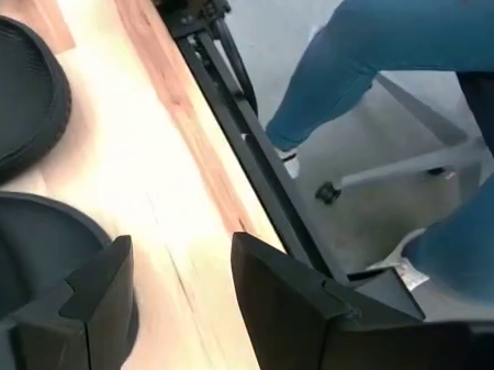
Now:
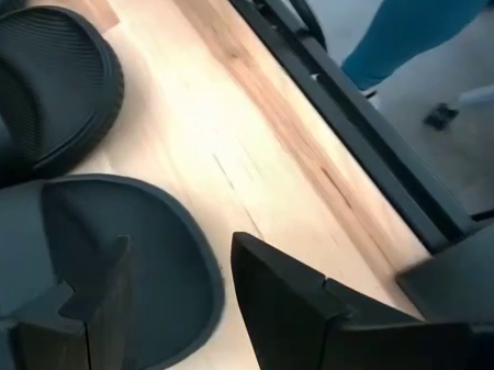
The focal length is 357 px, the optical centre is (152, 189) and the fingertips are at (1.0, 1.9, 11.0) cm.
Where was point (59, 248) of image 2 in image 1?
out of view
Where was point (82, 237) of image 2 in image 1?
[6, 257]
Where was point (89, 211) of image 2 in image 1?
[18, 231]
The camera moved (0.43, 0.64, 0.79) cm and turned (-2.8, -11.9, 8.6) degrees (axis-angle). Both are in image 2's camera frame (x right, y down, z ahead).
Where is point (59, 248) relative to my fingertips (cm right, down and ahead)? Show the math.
Same point in image 1: out of view, so can't triangulate
Depth ≈ 13.7 cm
Right of the camera = (x - centre x) * depth / focal length = (59 - 152) * 13.7 / 357 = -3.6 cm
Down from the camera = (y - centre y) * depth / focal length = (248 - 189) * 13.7 / 357 = 2.3 cm
From the fingertips = (right, down, depth) - fingertips = (-3.6, 2.3, 13.7) - (1.0, 1.9, 11.0) = (-4.6, 0.4, 2.7) cm
Between the fingers? no
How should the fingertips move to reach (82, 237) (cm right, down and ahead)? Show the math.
Same point in image 1: (6, 257)
Lens distortion: small, but the point shifts too little to triangulate reliably
Depth ≈ 15.1 cm
Right of the camera = (x - centre x) * depth / focal length = (82 - 152) * 15.1 / 357 = -3.0 cm
Down from the camera = (y - centre y) * depth / focal length = (237 - 189) * 15.1 / 357 = 2.0 cm
From the fingertips = (right, down, depth) - fingertips = (-3.0, 2.0, 15.1) - (1.0, 1.9, 11.0) = (-4.0, 0.1, 4.1) cm
Between the fingers? no
